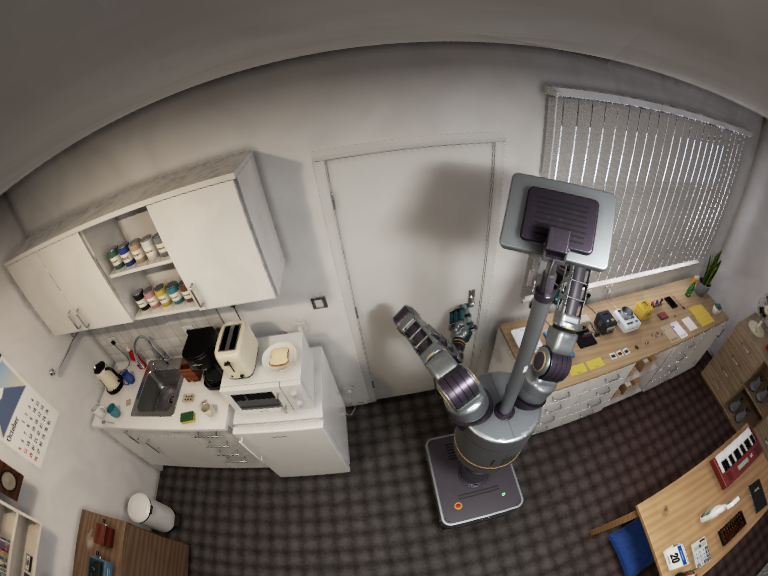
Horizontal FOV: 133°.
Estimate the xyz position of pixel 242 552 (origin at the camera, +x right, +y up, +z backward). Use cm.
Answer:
(-101.9, -190.6, -169.4)

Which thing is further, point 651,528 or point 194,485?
point 194,485

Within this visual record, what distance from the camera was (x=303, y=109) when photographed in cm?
120.0

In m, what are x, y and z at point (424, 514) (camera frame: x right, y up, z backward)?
(0.279, -1.559, -1.899)

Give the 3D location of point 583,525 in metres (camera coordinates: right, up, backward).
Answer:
(1.401, -1.668, -1.602)

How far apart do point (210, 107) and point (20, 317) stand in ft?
5.709

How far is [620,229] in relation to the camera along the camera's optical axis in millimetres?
1751

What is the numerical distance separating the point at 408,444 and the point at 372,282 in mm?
1340

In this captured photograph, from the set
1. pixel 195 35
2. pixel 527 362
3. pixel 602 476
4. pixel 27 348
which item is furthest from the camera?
pixel 602 476

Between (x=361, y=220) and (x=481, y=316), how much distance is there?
1074mm

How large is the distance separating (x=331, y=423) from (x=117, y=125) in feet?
6.550

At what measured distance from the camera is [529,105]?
4.185 feet

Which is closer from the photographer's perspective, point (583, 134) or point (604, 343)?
point (583, 134)

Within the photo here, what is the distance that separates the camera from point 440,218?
164.6 cm

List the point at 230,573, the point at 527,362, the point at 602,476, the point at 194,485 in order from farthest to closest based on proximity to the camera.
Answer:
the point at 194,485 → the point at 602,476 → the point at 230,573 → the point at 527,362

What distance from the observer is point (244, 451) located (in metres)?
1.891

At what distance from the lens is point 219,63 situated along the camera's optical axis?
377mm

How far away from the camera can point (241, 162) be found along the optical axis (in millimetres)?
1134

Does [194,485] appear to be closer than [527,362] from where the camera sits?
No

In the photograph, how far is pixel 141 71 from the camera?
0.169 m

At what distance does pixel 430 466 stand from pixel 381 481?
44.7cm

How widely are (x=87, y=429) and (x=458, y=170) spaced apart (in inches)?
113.61

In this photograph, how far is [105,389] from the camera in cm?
179.6
